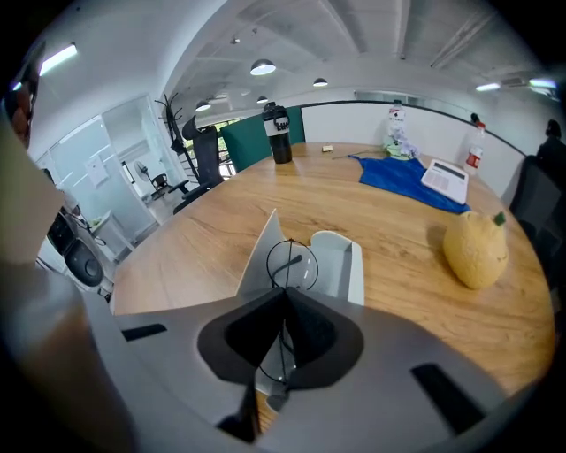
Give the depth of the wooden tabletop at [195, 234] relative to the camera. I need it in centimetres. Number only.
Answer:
24.1
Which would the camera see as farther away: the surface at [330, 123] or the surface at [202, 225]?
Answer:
surface at [330, 123]
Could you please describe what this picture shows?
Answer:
A gripper is held over a wooden table in an office, with a pair of glasses in a white holder between its jaws and other items such as a blue cloth, a calculator and a yellow gourd-like object on the table.
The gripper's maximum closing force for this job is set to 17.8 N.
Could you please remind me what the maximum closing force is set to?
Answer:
17.8 N
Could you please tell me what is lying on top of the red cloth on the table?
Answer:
The cloth is actually blue; a white calculator lies on it.
